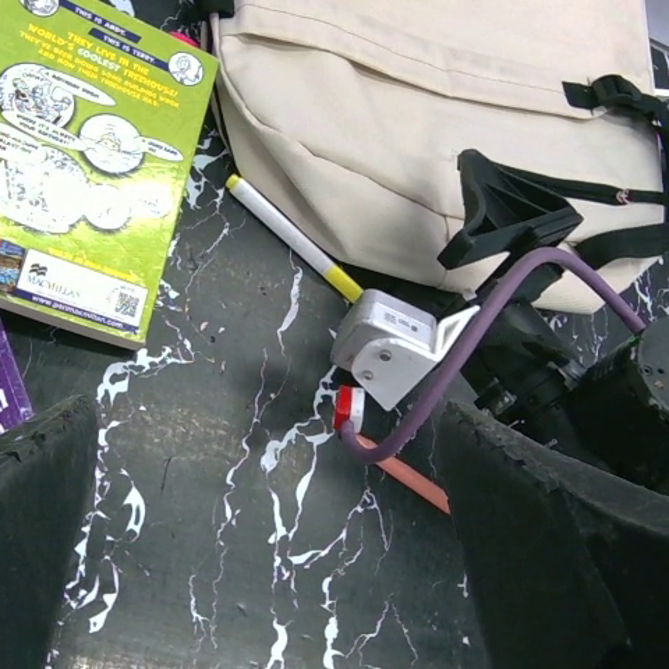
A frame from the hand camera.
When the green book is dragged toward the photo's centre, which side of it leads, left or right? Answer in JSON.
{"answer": "right"}
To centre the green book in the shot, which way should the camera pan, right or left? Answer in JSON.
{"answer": "left"}
